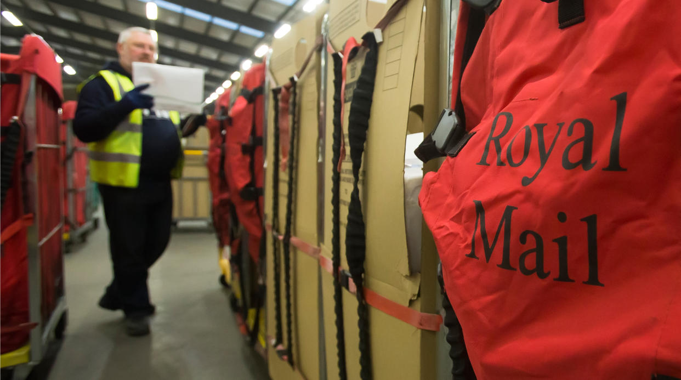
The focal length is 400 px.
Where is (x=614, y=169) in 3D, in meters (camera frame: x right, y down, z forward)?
(0.24, -0.02, 0.35)

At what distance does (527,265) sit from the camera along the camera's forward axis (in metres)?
0.41

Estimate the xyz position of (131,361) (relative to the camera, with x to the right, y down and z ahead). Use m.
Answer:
(-1.03, 0.85, 1.98)

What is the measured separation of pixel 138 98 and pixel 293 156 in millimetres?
1123

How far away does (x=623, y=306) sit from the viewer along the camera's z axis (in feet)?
1.15

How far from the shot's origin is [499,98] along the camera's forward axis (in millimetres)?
501

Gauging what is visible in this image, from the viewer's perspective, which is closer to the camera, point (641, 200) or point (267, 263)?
point (641, 200)

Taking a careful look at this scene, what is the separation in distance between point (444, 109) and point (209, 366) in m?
1.85

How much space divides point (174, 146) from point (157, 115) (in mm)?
183

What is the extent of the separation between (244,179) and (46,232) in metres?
0.94

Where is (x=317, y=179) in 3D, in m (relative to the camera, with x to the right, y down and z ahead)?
(-0.07, -0.03, 1.18)

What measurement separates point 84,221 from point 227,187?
311cm

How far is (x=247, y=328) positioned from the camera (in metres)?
2.09

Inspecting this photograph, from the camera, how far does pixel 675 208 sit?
13.1 inches

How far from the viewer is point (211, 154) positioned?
102 inches

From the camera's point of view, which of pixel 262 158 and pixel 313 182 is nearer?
pixel 313 182

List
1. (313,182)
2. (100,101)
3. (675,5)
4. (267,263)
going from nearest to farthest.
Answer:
1. (675,5)
2. (313,182)
3. (267,263)
4. (100,101)

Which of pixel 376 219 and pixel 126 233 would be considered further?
pixel 126 233

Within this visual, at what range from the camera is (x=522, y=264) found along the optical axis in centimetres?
41

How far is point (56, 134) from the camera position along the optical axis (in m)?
2.09

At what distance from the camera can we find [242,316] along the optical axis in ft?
7.40

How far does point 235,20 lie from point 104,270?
5298mm

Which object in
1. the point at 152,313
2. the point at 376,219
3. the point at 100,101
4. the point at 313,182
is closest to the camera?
the point at 376,219
